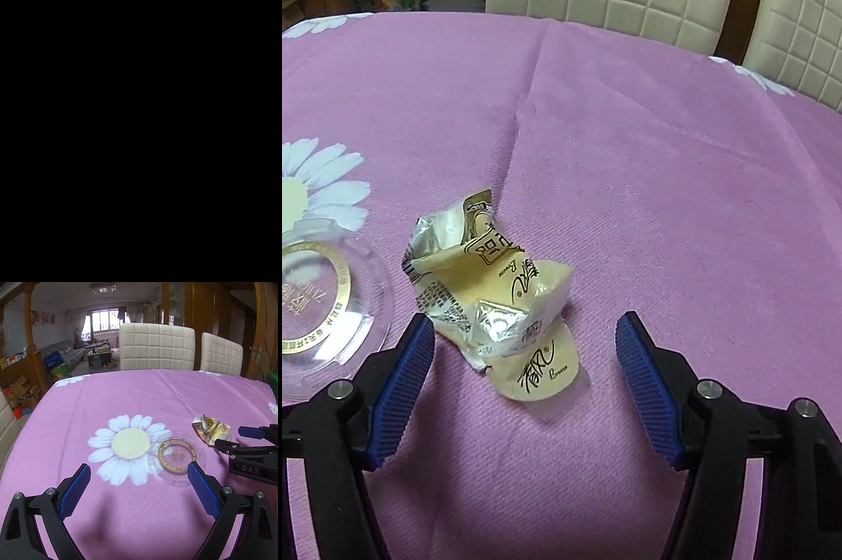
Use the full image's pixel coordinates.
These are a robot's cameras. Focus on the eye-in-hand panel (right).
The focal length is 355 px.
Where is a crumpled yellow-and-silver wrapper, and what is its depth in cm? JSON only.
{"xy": [492, 280], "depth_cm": 12.5}
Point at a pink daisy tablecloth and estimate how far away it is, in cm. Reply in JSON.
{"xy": [640, 143], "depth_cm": 22.2}
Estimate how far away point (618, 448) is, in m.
0.11
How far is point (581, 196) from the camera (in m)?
0.19
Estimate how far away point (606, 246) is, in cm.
16.8
